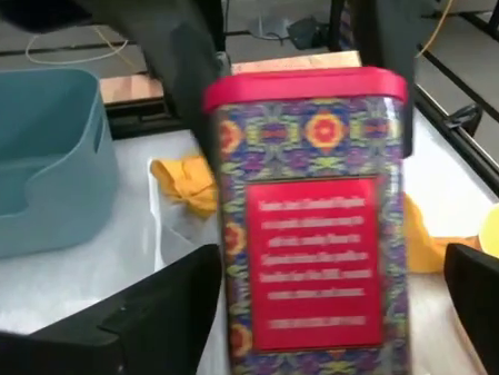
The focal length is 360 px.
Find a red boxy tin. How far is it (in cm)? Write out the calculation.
Pixel: (308, 122)
Opposite edges: (224, 234), (401, 231)
Span in the image = sqrt((401 - 224)^2 + (234 - 231)^2) = 177 px
Physical span ≈ 4.0 cm
Depth = focal length * physical span / span in the image = 360 * 4.0 / 177 = 8.1 cm
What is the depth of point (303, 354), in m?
0.081
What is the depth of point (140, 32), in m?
0.097
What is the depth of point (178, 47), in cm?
9.9
